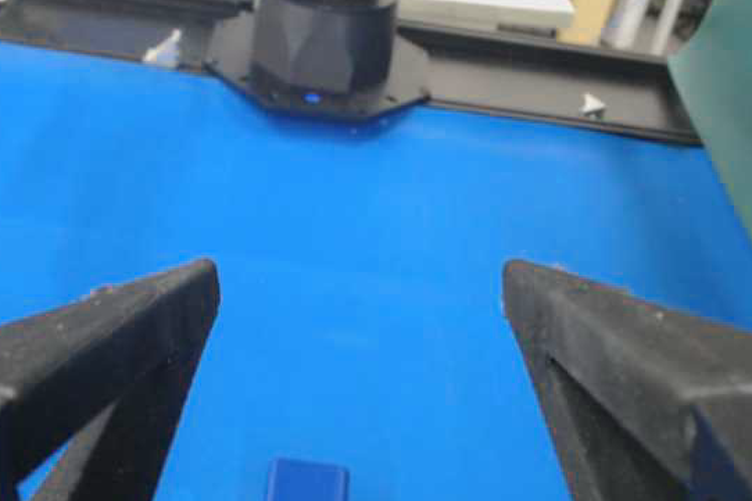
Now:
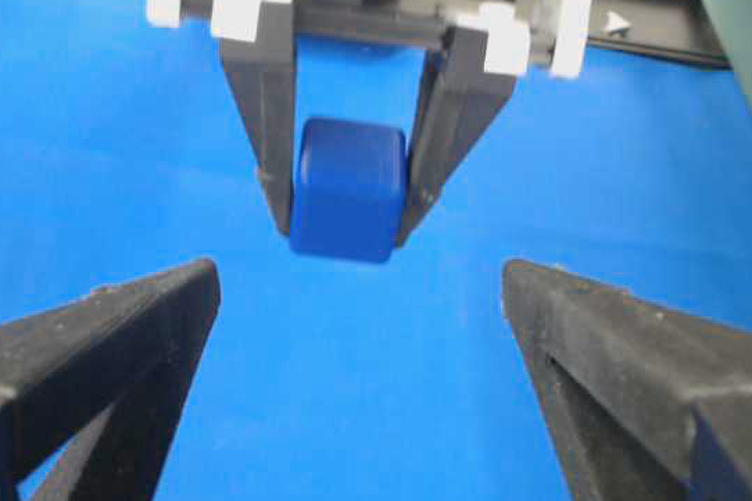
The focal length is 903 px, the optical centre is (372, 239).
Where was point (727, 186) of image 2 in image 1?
[701, 256]
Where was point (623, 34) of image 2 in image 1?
[599, 114]
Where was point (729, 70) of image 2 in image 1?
[700, 147]
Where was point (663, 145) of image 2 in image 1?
[638, 217]
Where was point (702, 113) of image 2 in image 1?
[675, 187]
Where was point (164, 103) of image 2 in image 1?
[158, 181]
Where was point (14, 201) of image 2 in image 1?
[13, 275]
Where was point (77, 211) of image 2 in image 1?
[73, 284]
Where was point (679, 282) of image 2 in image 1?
hidden
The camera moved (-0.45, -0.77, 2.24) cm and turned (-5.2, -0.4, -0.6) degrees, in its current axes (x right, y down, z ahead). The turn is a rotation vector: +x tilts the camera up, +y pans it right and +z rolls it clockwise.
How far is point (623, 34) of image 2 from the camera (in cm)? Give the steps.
Same point in image 1: (599, 114)
Lens distortion: small
Corrected for the turn = (599, 114) rotated by (5.2, 0.4, 0.6) degrees = (611, 31)
Shift in x = 611 - 623 = -12 px
Pixels from centre = 611 - 372 = 239 px
Depth = (focal length * move right - pixels from centre * move ahead) / shift = (903 * (-0.45) - 239 * 2.24) / (-12) = (-406.35 - 535.36) / (-12) = -941.71 / (-12) = 78.5 cm
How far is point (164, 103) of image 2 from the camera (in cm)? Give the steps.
Same point in image 1: (158, 181)
Lens distortion: small
Corrected for the turn = (158, 181) rotated by (5.2, 0.4, 0.6) degrees = (164, 96)
Shift in y = 96 - 103 = -7 px, too small to triangulate
Depth by eye ~ 61.5 cm
